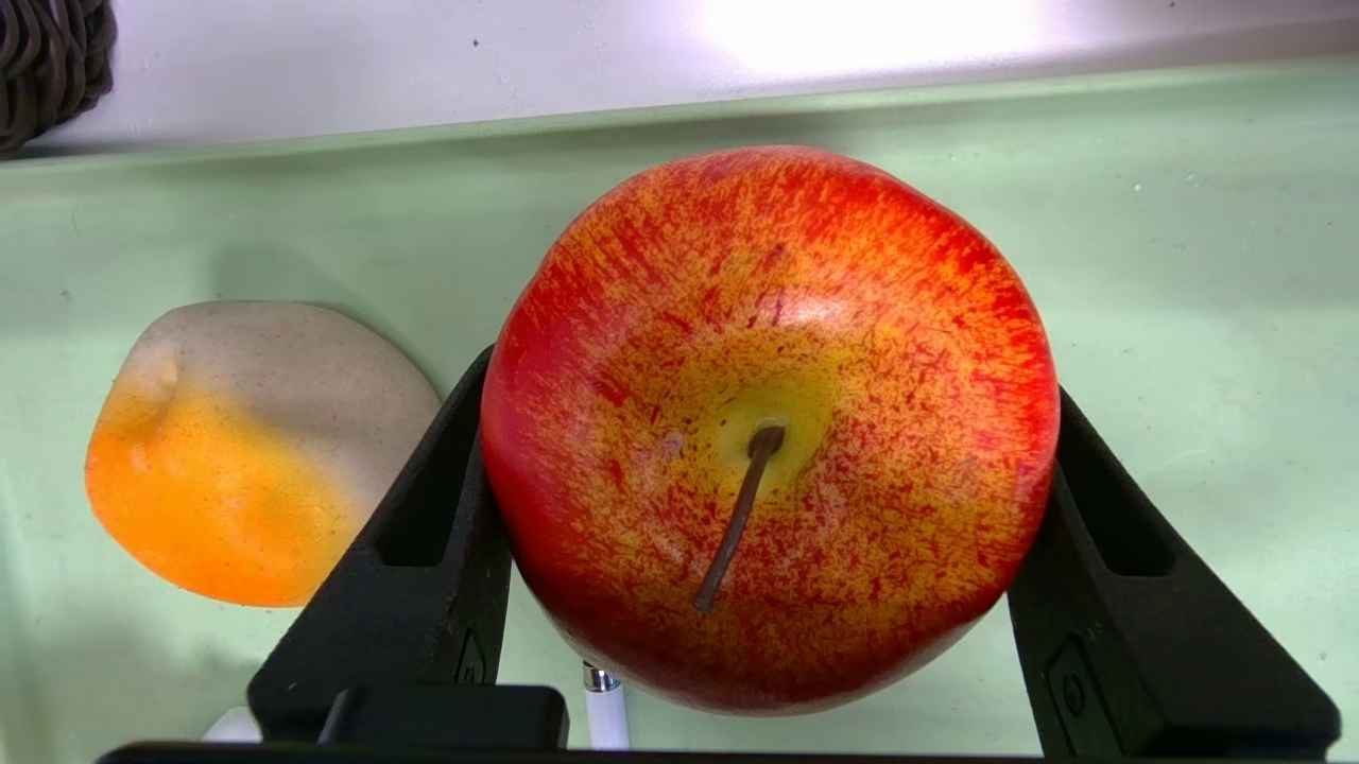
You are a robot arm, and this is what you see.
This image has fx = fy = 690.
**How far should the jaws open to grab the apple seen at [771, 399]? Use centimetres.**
6.4 centimetres

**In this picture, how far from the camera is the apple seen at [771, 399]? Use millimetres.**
73 millimetres

